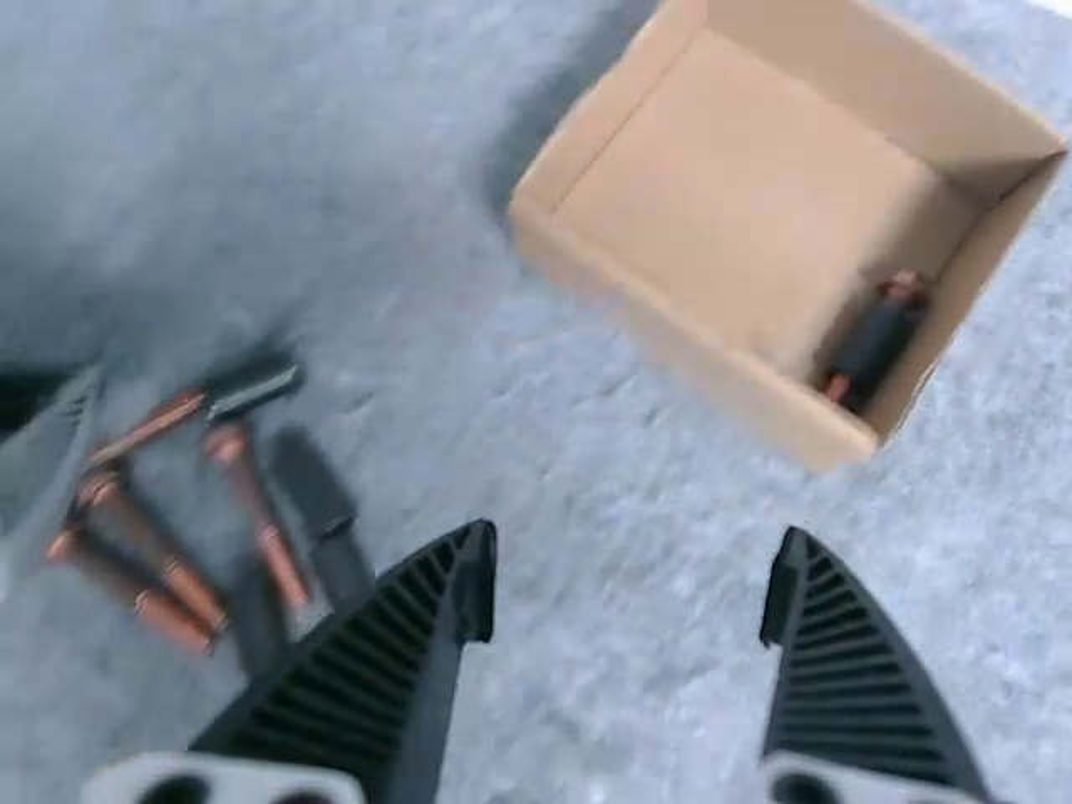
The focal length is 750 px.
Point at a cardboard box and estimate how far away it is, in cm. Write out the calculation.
Position in the image: (669, 317)
Endpoints: (607, 73), (962, 319)
Span in pixels = sqrt((962 - 607)**2 + (319 - 73)**2) = 432 px
Physical span ~ 15.5 cm
Distance from the camera = focal length * physical span / span in pixels = 750 * 15.5 / 432 = 26.9 cm
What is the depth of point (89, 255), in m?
0.30
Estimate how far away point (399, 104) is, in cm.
32.0
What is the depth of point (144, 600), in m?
0.27
